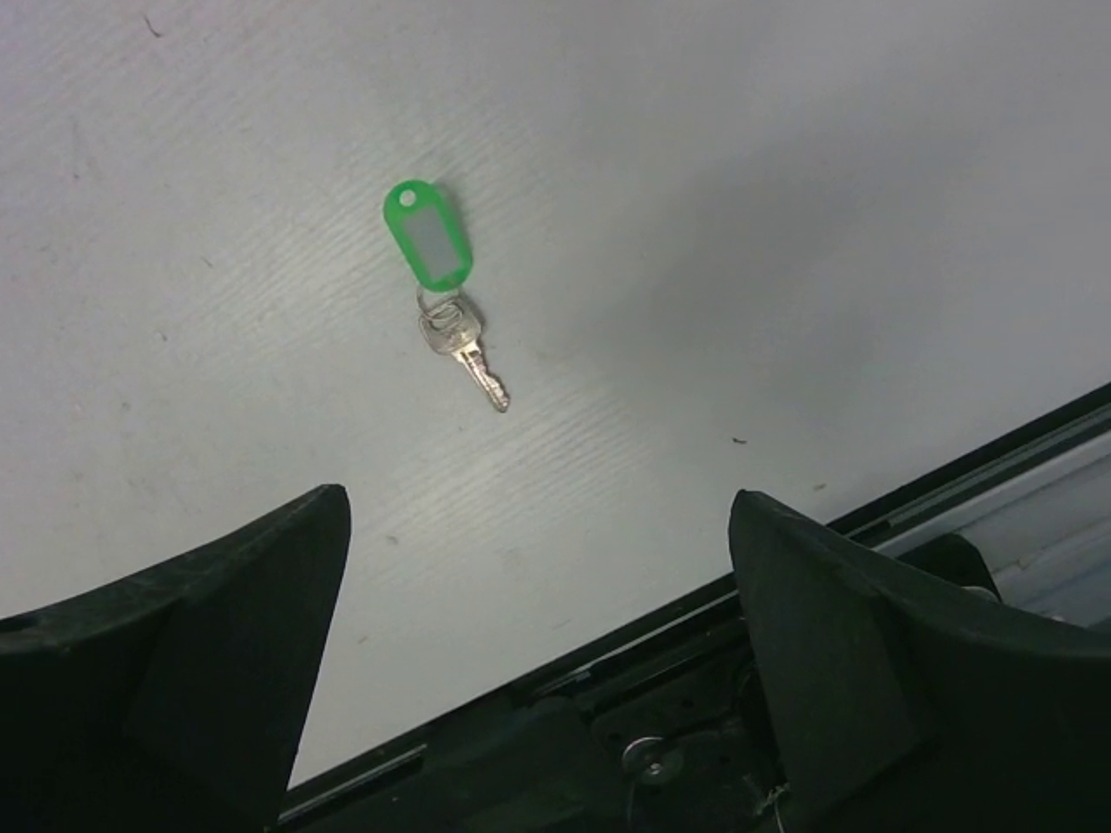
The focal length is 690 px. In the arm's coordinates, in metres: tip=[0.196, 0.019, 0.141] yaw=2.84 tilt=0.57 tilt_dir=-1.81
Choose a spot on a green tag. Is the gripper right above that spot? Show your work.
Green tag: at (419, 216)
Where the gripper would land: (556, 360)
Gap right in the picture ≈ -0.049 m
Gap up in the picture ≈ 0.058 m
Picture right, in the arm's axes = (cos(yaw), sin(yaw)) = (cos(2.84), sin(2.84)) = (-0.955, 0.297)
Picture up, in the arm's axes = (-sin(yaw), cos(yaw)) = (-0.297, -0.955)
Move = gap right · picture right + gap up · picture up = -0.049 · (-0.955, 0.297) + 0.058 · (-0.297, -0.955) = (0.030, -0.070) m
Goal = tip + move = (0.196, 0.019) + (0.030, -0.070) = (0.226, -0.051) m
Distance to move = √(0.030² + (-0.070)²) = 0.076 m
Lined up (within 0.02 m)? 0.076 ≥ 0.02, so no
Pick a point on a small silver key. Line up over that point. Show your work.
Small silver key: at (448, 325)
Where the gripper would land: (556, 360)
Gap right in the picture ≈ -0.044 m
Gap up in the picture ≈ 0.014 m
Picture right, in the arm's axes = (cos(yaw), sin(yaw)) = (cos(2.84), sin(2.84)) = (-0.955, 0.297)
Picture up, in the arm's axes = (-sin(yaw), cos(yaw)) = (-0.297, -0.955)
Move = gap right · picture right + gap up · picture up = -0.044 · (-0.955, 0.297) + 0.014 · (-0.297, -0.955) = (0.038, -0.026) m
Goal = tip + move = (0.196, 0.019) + (0.038, -0.026) = (0.234, -0.007) m
Distance to move = √(0.038² + (-0.026)²) = 0.046 m
Lined up before the move (within 0.02 m)? 0.046 ≥ 0.02, so no
